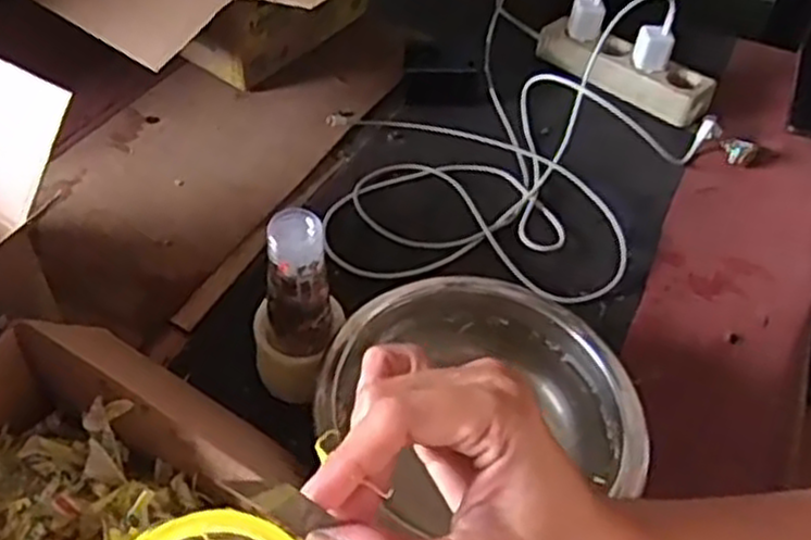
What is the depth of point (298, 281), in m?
0.577
